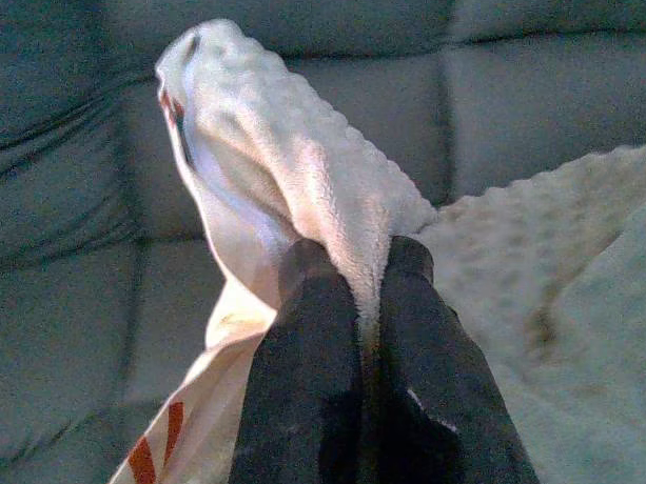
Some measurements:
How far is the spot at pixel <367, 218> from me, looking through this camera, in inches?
3.6 inches or so.
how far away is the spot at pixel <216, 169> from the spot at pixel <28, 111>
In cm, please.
Close to 61.4 centimeters.
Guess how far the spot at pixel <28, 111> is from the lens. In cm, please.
It's about 58.1 centimeters away.
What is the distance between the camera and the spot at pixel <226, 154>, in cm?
Maybe 11.9 centimeters.
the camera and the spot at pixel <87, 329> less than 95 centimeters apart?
yes
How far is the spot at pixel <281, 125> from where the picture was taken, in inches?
I'd say 4.5 inches.
